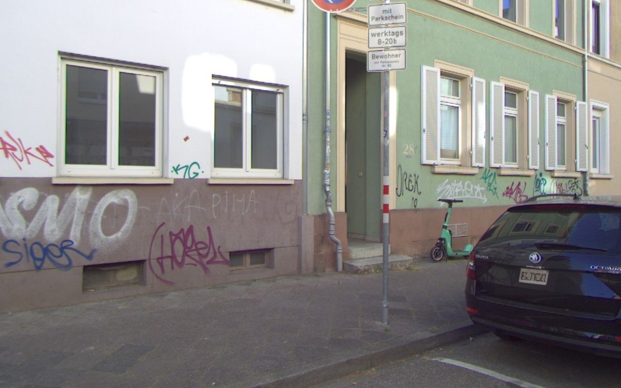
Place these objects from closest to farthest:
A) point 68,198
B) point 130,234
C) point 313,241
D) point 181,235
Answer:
point 68,198, point 130,234, point 181,235, point 313,241

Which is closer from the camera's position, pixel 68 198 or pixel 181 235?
pixel 68 198

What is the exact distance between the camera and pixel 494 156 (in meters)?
11.0

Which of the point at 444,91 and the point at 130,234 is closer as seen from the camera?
the point at 130,234

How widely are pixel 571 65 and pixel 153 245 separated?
41.7 ft

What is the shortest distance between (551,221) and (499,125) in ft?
24.7

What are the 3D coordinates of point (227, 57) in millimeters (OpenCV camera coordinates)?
(-1197, -1885, 6651)

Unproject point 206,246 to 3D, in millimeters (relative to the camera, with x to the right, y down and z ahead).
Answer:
(-1453, 709, 6512)

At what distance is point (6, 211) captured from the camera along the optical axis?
4943 millimetres

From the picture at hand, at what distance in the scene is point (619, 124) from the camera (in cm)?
1641

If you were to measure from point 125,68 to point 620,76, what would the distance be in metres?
16.0

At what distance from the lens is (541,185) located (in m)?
12.6

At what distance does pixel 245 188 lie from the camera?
690 cm

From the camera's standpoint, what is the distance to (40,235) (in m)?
5.20

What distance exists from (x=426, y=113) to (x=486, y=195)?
2.77 m

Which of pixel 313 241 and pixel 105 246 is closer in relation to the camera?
pixel 105 246

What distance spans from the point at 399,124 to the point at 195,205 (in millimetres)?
4427

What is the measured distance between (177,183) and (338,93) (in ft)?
10.6

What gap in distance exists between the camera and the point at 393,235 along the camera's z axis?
350 inches

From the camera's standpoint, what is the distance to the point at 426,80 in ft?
31.0

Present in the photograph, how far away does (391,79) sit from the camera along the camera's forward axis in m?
8.86

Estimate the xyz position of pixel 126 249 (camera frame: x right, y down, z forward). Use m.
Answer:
(-2.31, 0.67, 5.80)

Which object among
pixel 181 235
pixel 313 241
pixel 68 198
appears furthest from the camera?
pixel 313 241
